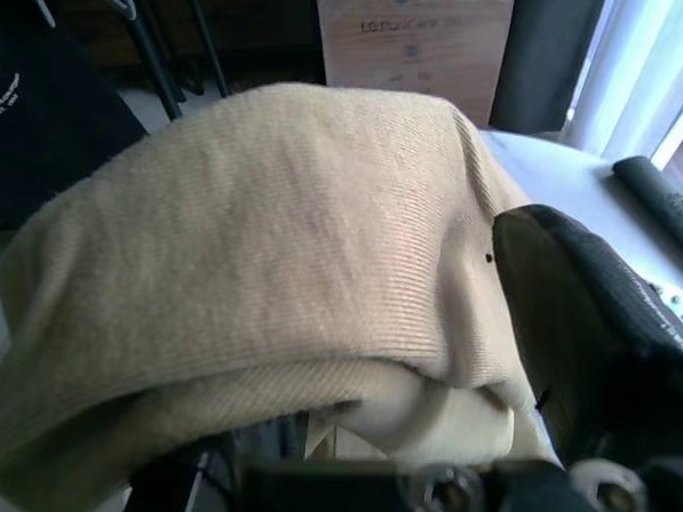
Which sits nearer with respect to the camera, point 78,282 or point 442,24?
point 78,282

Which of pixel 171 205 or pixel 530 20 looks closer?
pixel 171 205

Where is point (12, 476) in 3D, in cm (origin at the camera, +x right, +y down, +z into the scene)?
(-4.6, 3.1, 6.5)

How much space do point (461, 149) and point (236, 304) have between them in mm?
67

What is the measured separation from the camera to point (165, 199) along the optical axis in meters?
0.063

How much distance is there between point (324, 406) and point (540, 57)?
104.1 cm

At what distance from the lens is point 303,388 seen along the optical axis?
0.058 meters

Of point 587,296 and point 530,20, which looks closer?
point 587,296

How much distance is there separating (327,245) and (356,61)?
0.962 meters

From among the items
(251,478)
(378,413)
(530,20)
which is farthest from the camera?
(530,20)

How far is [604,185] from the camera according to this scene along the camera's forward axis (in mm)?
411

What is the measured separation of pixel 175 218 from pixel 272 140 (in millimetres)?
18

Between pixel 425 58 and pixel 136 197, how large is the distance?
975mm

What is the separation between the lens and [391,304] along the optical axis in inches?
2.69

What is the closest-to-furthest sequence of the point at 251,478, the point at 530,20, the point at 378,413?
the point at 251,478 → the point at 378,413 → the point at 530,20

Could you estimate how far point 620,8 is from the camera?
0.795 metres

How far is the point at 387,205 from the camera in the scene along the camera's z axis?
0.074m

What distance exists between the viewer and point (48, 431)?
0.202 feet

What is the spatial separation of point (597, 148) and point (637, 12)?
0.751ft

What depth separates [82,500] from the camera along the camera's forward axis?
62 millimetres

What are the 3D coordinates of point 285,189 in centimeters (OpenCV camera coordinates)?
(-0.8, -0.9, 6.5)

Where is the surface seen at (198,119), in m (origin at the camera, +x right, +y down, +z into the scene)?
(-0.020, -0.020, 0.066)

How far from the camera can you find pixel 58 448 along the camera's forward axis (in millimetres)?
63
